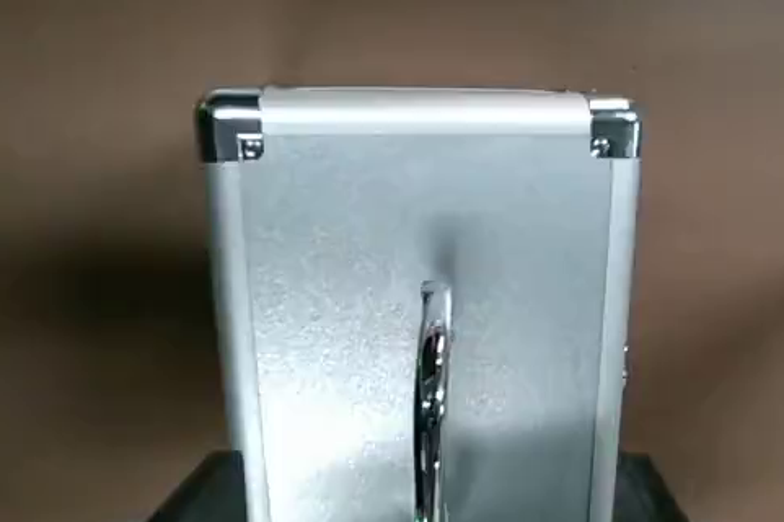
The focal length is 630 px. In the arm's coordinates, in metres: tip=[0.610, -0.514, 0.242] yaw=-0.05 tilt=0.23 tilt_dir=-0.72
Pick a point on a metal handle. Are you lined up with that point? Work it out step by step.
Metal handle: at (436, 330)
Where the gripper would land: (412, 348)
Offset right in the image ≈ 0.009 m
Offset up in the image ≈ 0.006 m
Image right, in the arm's axes = (cos(yaw), sin(yaw)) = (cos(-0.05), sin(-0.05)) = (0.999, -0.050)
Image up, in the arm's axes = (-sin(yaw), cos(yaw)) = (0.050, 0.999)
Move = offset right * image right + offset up * image up = 0.009 * (0.999, -0.050) + 0.006 * (0.050, 0.999) = (0.009, 0.006) m
Target = tip + move = (0.610, -0.514) + (0.009, 0.006) = (0.619, -0.508) m
Distance to move = sqrt(0.009^2 + 0.006^2) = 0.011 m
Lined up (within 0.02 m)? 0.011 < 0.02, so yes
